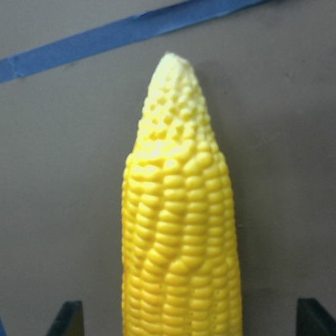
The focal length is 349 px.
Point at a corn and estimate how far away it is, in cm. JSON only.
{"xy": [181, 250], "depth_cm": 11.6}
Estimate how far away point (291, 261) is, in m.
0.149
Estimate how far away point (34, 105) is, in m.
0.164
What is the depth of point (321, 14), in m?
0.124
